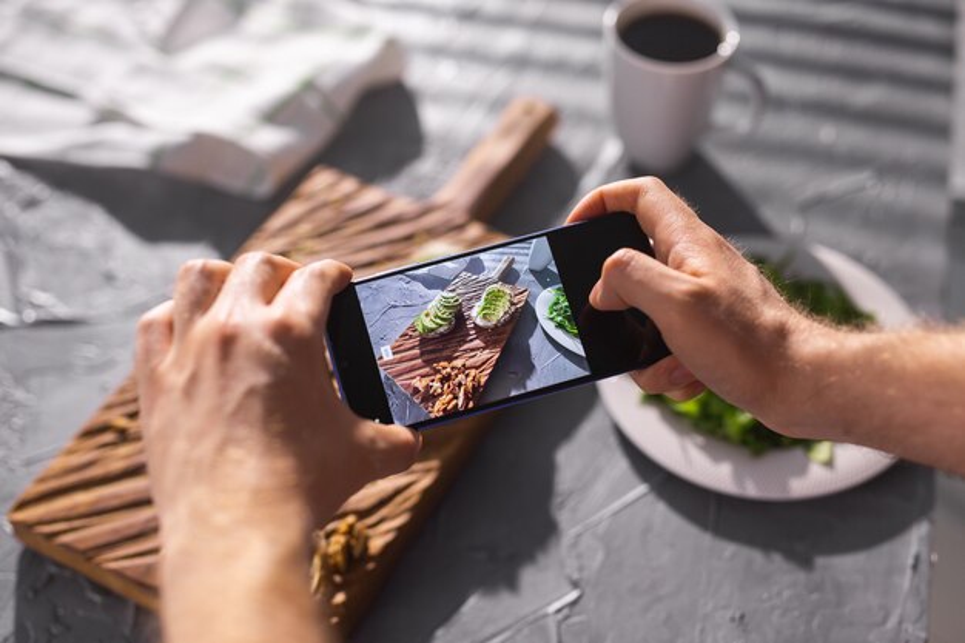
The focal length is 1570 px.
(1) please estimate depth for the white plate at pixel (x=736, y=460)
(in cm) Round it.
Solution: 101 cm.
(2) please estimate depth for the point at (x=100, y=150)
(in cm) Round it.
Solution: 119 cm.
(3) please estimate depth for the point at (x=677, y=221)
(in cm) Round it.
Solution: 90 cm.
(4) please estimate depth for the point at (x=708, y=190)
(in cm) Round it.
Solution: 119 cm.
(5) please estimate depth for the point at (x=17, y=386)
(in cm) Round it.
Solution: 108 cm.
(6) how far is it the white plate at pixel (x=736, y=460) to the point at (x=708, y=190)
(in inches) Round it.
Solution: 10 in.
